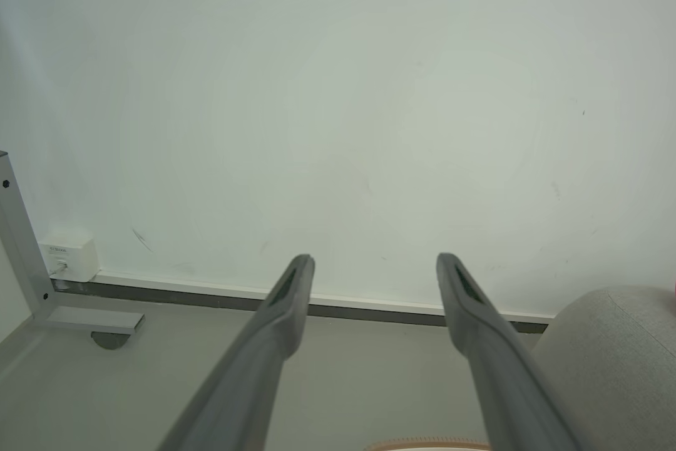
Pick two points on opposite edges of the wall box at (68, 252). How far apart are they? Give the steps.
Actual span ~ 10.9 cm
Opposite edges: (63, 231), (75, 281)
Apparent span = sqrt((75 - 63)**2 + (281 - 231)**2) = 51 px
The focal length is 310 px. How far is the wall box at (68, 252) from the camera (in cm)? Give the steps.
Distance = focal length * actual span / apparent span = 310 * 10.9 / 51 = 66.3 cm
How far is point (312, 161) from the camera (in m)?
0.614
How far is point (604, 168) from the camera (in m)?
0.672
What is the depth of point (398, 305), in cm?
80.4
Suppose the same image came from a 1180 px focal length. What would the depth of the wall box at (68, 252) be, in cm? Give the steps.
Distance = focal length * actual span / apparent span = 1180 * 10.9 / 51 = 252.2 cm
